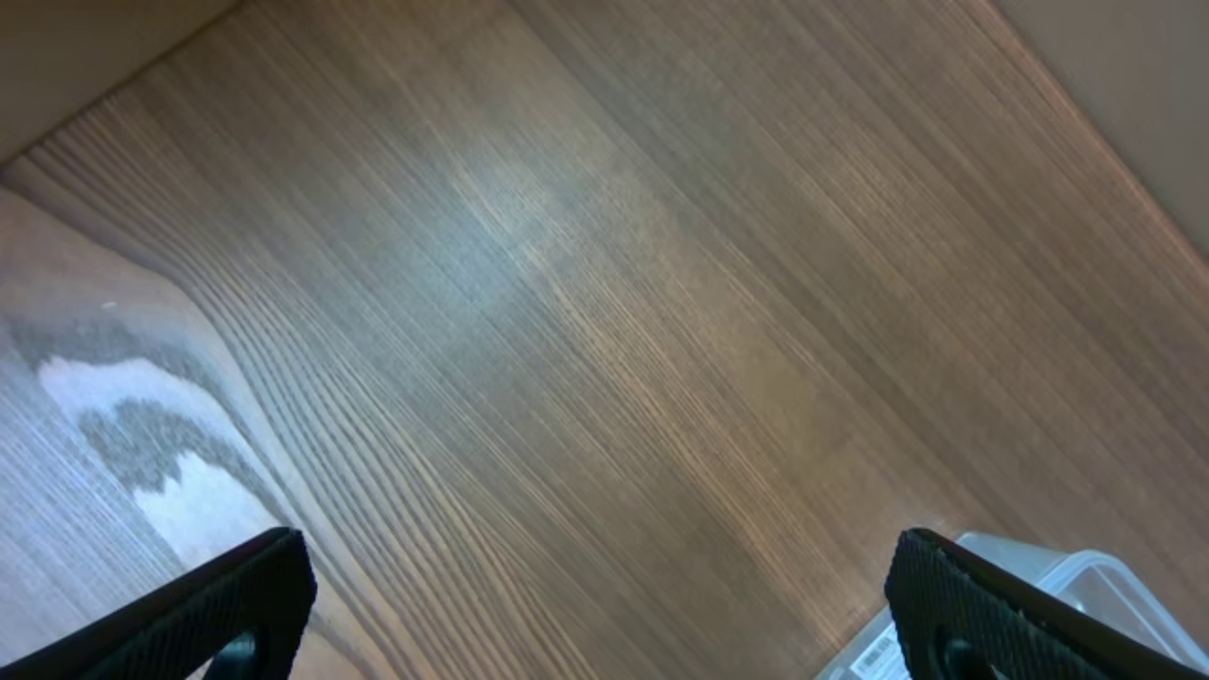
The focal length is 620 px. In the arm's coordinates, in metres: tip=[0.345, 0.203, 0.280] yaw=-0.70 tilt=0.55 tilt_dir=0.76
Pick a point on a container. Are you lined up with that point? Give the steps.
Container: at (1089, 578)
Spot straight below the gripper: (571, 438)
Error right in the image ≈ 0.266 m
Error up in the image ≈ -0.065 m
Image right, in the arm's axes = (cos(yaw), sin(yaw)) = (cos(-0.70), sin(-0.70)) = (0.765, -0.644)
Image up, in the arm's axes = (-sin(yaw), cos(yaw)) = (0.644, 0.765)
Move = error right × image right + error up × image up = 0.266 × (0.765, -0.644) + (-0.065) × (0.644, 0.765) = (0.162, -0.221) m
Target = tip + move = (0.345, 0.203) + (0.162, -0.221) = (0.507, -0.018) m
Length of the move = √(0.162² + (-0.221)²) = 0.274 m
Lined up (within 0.02 m)? 0.274 ≥ 0.02, so no
